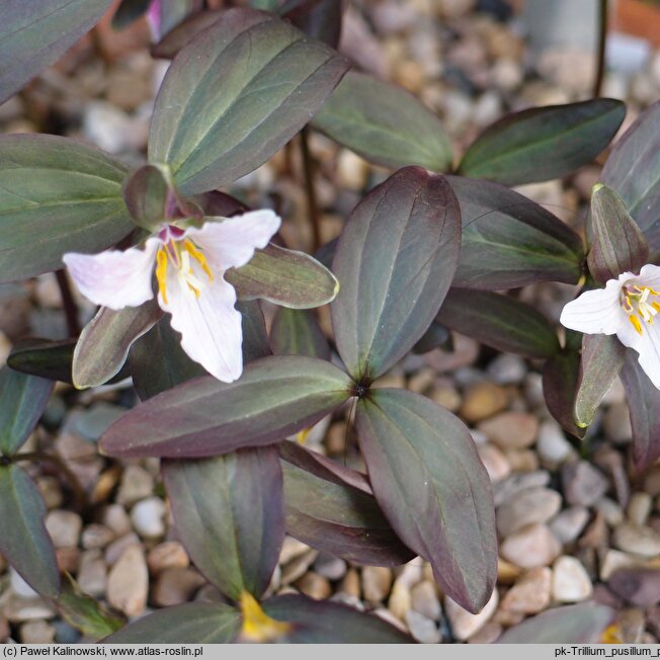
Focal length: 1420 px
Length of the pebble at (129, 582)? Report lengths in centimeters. 1.6 cm end to end.
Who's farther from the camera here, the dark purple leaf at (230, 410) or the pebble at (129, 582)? The pebble is further.
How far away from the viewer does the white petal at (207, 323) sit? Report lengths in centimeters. Somewhere near 24.9 cm.
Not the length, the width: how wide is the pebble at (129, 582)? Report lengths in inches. 0.3 in wide.
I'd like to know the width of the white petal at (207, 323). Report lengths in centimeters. Somewhere near 1.0 cm.
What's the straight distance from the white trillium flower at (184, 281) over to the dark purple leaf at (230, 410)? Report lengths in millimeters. Roughly 24 mm.
